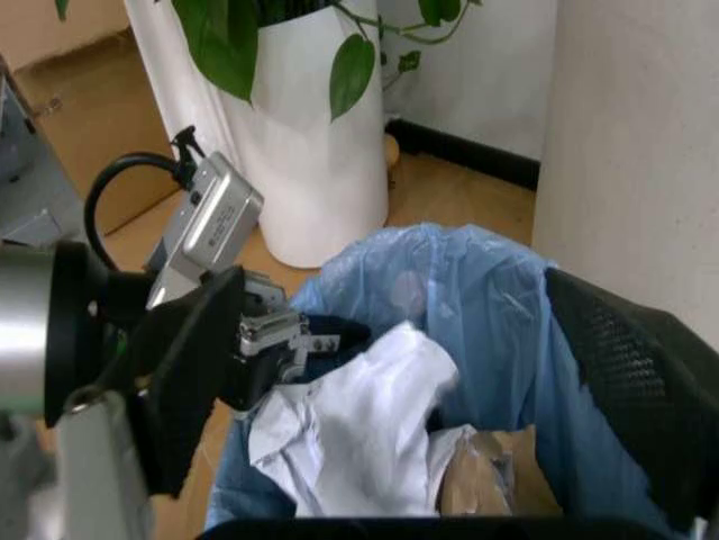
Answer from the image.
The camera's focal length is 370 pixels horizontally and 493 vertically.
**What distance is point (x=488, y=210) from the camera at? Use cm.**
90.3 cm

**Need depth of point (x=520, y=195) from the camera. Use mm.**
918 mm

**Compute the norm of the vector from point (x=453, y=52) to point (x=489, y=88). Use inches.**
4.7 in

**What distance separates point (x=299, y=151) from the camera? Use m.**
0.710 m

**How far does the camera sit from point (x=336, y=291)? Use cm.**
25.8 cm

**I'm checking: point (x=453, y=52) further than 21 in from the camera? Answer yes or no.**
Yes

